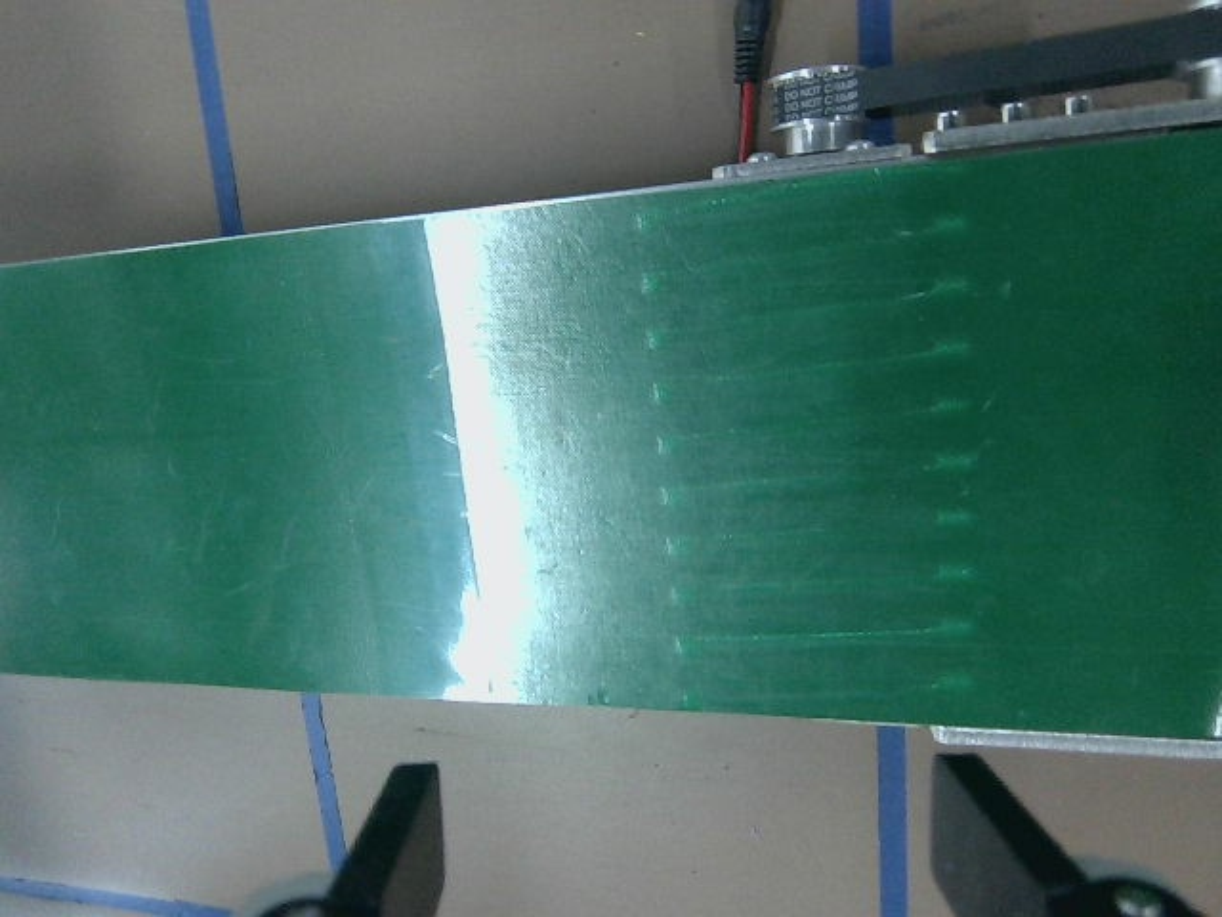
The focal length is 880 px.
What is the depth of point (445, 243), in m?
0.252
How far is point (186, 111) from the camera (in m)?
0.341
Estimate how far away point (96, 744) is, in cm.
43.2
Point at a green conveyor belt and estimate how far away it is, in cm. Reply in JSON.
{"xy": [846, 444], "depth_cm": 23.4}
